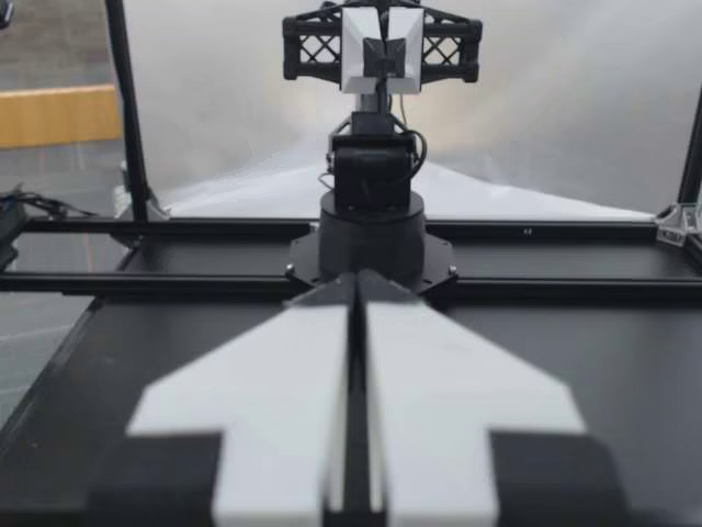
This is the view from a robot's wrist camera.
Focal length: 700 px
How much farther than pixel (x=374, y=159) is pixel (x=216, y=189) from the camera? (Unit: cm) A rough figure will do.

46 centimetres.

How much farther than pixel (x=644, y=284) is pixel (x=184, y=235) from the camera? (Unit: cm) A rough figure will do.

17 centimetres.

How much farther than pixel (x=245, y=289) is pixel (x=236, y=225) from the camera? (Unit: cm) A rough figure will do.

13 centimetres.

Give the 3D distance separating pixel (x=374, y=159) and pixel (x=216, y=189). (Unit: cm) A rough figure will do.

51 centimetres.

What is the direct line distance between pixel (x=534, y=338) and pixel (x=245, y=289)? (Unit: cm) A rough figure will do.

31 centimetres.

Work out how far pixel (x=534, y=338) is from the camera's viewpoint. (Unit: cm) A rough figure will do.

68 centimetres.

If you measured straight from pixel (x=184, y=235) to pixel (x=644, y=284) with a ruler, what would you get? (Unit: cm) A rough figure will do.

56 centimetres.

